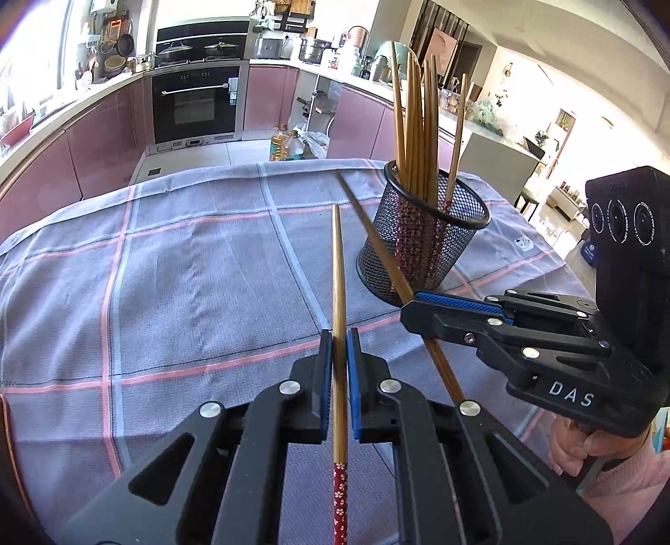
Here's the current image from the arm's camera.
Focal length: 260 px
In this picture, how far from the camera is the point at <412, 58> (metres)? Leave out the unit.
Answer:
0.17
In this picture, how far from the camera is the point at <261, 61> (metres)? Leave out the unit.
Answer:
1.54
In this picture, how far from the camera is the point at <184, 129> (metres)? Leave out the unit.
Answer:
1.68
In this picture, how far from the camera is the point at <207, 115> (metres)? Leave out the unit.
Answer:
1.69
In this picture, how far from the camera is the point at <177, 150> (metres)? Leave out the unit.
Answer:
1.75
